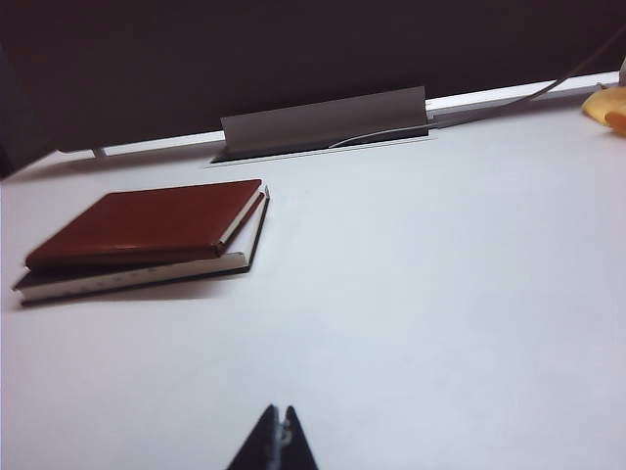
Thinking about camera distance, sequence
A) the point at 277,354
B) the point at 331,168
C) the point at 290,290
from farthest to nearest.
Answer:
the point at 331,168
the point at 290,290
the point at 277,354

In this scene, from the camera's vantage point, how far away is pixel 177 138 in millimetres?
978

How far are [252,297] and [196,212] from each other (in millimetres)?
132

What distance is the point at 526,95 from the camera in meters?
0.740

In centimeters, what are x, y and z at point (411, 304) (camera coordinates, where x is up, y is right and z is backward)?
(-5.6, 7.3, -35.1)

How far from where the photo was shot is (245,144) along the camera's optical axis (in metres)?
0.837

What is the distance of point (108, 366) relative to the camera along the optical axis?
13.94 inches

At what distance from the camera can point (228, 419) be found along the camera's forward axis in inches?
11.28

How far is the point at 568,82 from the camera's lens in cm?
74.9

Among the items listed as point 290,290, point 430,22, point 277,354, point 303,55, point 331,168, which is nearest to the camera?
point 277,354

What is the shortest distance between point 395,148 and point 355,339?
40.6 centimetres

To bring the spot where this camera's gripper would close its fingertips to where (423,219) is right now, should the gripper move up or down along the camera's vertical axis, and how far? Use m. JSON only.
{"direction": "up", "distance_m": 0.052}

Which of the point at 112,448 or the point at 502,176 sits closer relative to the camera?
the point at 112,448

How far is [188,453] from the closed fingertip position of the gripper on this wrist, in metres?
0.210

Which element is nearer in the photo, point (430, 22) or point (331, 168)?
point (331, 168)

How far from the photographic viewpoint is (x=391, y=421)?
264 millimetres

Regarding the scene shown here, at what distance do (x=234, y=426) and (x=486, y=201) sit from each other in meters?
0.339

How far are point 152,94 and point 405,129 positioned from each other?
486 millimetres

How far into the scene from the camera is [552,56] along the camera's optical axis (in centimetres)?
70.7

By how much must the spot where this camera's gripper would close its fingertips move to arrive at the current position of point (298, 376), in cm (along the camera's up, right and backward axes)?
(-6.1, -0.5, -21.2)

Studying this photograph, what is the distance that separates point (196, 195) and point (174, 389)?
10.15 inches

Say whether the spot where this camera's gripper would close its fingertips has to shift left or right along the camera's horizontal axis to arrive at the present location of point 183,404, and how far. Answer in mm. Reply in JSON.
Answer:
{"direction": "left", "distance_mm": 83}

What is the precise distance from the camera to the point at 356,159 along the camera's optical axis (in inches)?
25.86

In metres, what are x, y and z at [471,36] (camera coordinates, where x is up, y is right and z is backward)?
(0.312, 0.243, -0.709)

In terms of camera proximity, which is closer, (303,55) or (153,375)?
(153,375)

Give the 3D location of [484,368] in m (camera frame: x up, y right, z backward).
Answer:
(-0.086, 0.106, -0.285)

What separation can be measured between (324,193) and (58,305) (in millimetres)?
321
